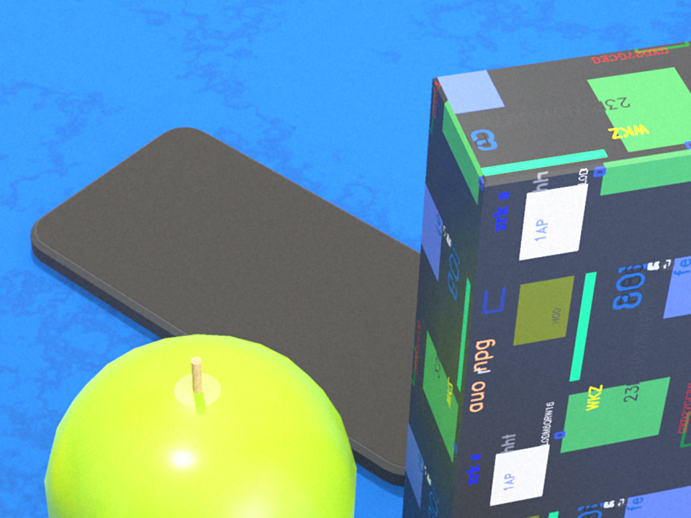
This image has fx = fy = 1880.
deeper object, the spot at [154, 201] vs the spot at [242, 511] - the spot at [154, 201]
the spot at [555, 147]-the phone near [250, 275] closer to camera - the spot at [555, 147]
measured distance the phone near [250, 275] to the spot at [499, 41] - 160 mm
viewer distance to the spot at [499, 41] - 686 mm
